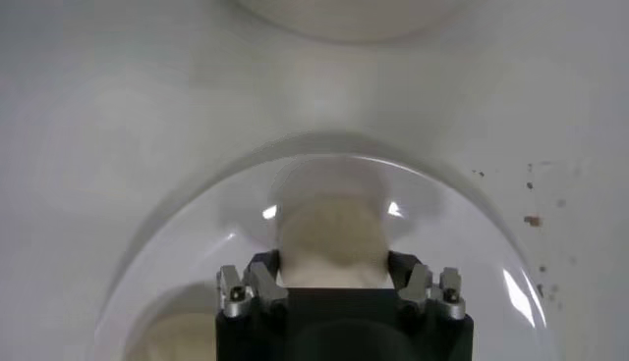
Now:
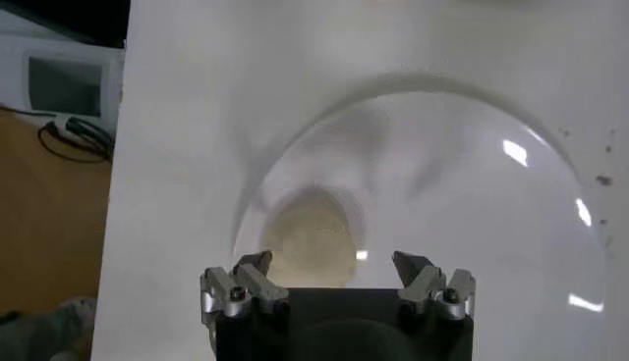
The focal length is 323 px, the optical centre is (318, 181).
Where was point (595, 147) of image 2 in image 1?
[515, 185]
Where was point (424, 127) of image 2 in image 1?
[316, 192]
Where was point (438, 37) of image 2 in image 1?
[324, 88]
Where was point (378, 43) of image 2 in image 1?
[258, 102]
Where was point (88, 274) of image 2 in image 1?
out of view
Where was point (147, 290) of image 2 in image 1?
out of view
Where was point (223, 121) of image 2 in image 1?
[79, 214]
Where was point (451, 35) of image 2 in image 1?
[338, 85]
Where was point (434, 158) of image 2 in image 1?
hidden
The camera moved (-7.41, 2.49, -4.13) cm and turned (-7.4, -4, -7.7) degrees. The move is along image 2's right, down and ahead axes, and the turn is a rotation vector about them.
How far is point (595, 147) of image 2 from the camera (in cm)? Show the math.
In image 1: (515, 185)
Lens distortion: small
With the camera's turn undone = (515, 185) rotated by (7.4, 4, 7.7) degrees = (548, 172)
Shift in x = 548 − 595 = -47 px
Pixels from centre = 548 − 318 = 230 px
Depth = (focal length × move right − pixels from centre × move ahead) ÷ shift = (323 × (-7.41) − 230 × (-4.13)) ÷ (-47) = (-2393.43 − (-949.9)) ÷ (-47) = -1443.53 ÷ (-47) = 30.7 cm
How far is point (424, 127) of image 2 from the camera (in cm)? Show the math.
In image 1: (316, 192)
Lens distortion: small
With the camera's turn undone = (316, 192) rotated by (7.4, 4, 7.7) degrees = (340, 151)
Shift in x = 340 − 424 = -84 px
Pixels from centre = 340 − 318 = 22 px
Depth = (focal length × move right − pixels from centre × move ahead) ÷ shift = (323 × (-7.41) − 22 × (-4.13)) ÷ (-84) = (-2393.43 − (-90.86)) ÷ (-84) = -2302.57 ÷ (-84) = 27.4 cm
